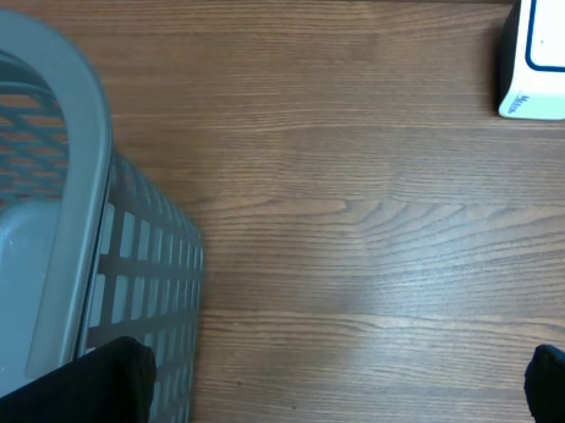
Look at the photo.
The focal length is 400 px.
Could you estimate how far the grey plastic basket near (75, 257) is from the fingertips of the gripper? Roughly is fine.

116 millimetres

